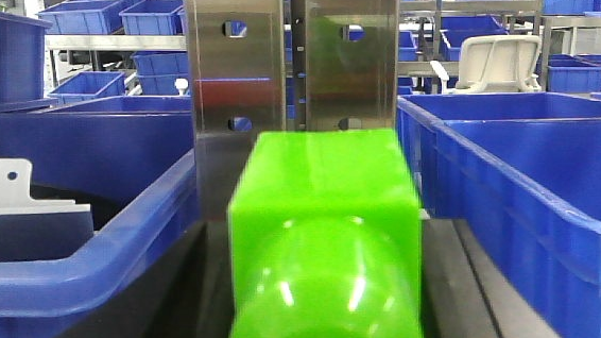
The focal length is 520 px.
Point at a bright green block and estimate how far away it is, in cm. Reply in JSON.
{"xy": [324, 214], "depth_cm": 8.7}
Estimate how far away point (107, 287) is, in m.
0.183
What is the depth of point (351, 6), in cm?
25.4
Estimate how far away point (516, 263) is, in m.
0.361
